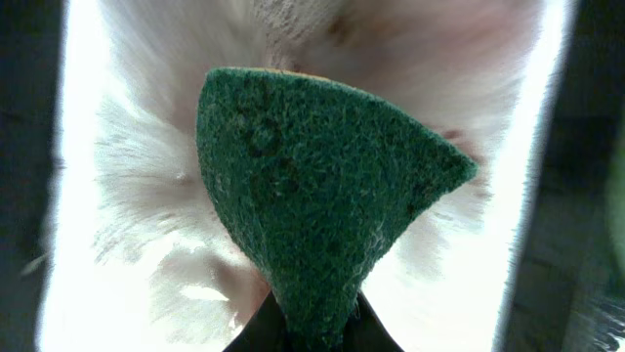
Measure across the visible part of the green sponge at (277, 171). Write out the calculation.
True span ≈ 5.8 cm
Edges: (198, 108), (383, 255)
Apparent span = √((383 − 198)² + (255 − 108)²) = 236 px
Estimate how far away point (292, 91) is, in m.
0.067
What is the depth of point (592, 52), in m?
0.111
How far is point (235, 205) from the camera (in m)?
0.074
